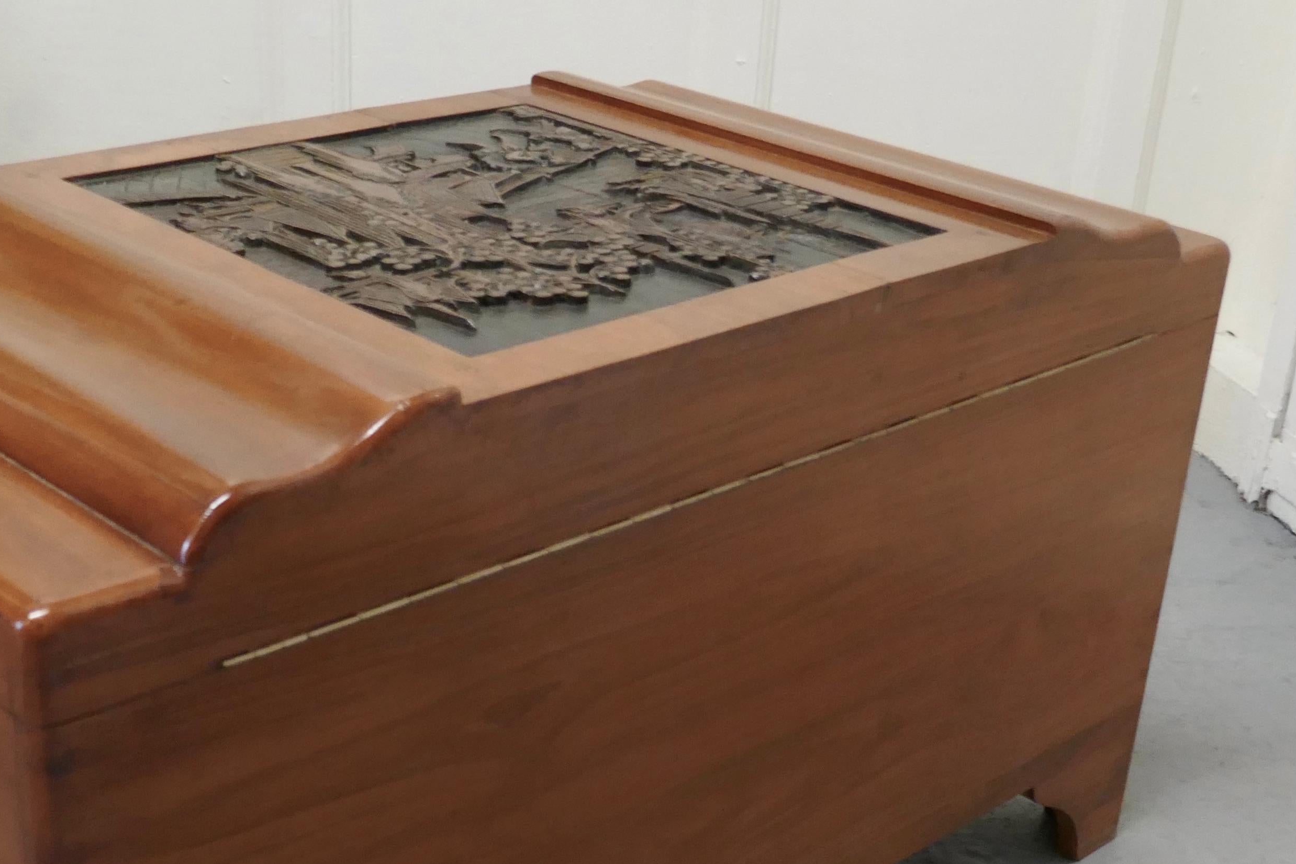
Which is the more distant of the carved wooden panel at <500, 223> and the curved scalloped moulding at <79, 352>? The carved wooden panel.
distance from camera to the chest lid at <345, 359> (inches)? 59.3 in.
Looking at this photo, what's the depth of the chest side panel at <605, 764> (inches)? 65.9 in.
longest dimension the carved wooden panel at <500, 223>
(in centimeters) 52.5 cm.
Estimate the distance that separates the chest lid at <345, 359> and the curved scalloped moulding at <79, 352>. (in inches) 5.9 in.
